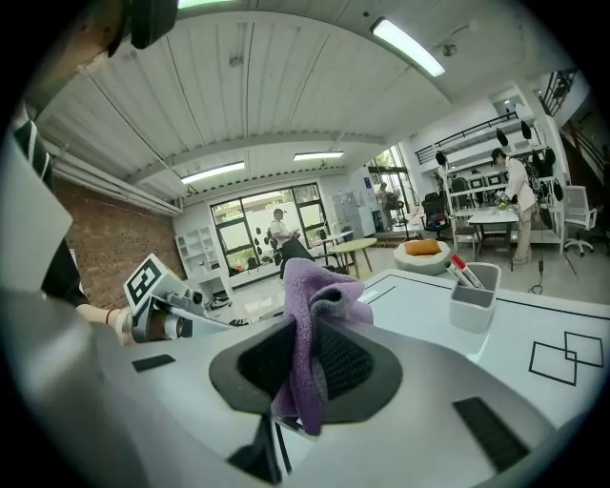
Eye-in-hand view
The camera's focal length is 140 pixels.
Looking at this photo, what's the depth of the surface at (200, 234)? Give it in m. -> 3.436 m
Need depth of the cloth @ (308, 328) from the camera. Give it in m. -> 0.094 m
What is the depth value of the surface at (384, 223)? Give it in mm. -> 5010 mm
